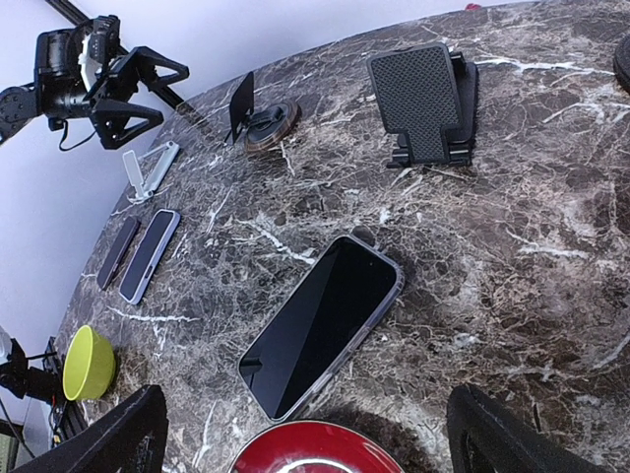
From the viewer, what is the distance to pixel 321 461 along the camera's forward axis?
19.1cm

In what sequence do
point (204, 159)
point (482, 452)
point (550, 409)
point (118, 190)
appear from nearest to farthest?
point (482, 452) → point (550, 409) → point (204, 159) → point (118, 190)

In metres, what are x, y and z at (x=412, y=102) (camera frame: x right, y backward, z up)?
(0.083, -0.241, 0.105)

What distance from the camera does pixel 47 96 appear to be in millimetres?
328

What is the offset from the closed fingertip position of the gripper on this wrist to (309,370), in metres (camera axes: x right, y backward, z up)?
(0.002, -0.135, -0.043)

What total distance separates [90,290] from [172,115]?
490 millimetres

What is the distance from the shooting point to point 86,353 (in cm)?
40.9

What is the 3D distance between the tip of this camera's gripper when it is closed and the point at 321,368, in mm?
137

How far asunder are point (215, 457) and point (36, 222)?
71.2 centimetres

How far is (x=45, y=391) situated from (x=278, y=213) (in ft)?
1.889

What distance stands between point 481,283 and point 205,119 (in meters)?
0.597

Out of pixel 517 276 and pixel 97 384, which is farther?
pixel 97 384

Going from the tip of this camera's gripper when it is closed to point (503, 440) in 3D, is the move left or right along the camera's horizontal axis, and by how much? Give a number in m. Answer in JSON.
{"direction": "right", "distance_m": 0.047}

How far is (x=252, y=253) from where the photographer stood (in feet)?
1.123

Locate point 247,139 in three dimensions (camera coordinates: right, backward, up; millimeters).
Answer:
(-81, -449, 135)

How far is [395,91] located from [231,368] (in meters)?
0.274

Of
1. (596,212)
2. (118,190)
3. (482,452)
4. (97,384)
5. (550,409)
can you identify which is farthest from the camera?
(118,190)

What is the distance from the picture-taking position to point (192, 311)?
0.356 meters

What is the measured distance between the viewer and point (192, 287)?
37.7 centimetres

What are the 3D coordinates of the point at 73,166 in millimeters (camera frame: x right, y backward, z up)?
(-572, -681, 175)

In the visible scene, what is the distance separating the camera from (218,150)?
517 mm

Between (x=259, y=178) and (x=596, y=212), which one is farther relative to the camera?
(x=259, y=178)

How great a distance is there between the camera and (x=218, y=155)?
19.98 inches

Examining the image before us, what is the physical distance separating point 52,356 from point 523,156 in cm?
87.1

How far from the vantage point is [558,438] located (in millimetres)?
125

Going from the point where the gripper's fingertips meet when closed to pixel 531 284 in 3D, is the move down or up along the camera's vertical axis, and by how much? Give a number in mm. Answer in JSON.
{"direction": "up", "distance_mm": 23}

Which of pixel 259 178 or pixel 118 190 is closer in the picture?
pixel 259 178
